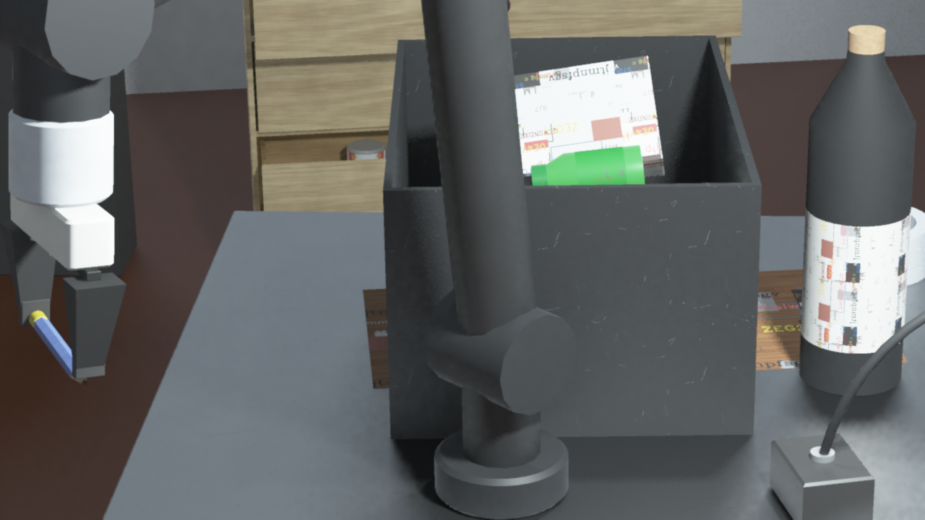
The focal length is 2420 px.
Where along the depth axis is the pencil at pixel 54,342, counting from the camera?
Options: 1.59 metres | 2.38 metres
1.59 metres

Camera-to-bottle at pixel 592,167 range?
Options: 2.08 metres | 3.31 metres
2.08 metres

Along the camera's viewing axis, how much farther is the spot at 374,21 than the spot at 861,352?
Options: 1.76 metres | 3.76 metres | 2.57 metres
1.76 metres

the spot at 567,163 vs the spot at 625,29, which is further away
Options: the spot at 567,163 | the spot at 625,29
the spot at 625,29

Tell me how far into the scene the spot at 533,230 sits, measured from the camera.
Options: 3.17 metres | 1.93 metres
1.93 metres

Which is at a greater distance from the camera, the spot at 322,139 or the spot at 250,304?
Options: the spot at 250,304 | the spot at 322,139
the spot at 322,139

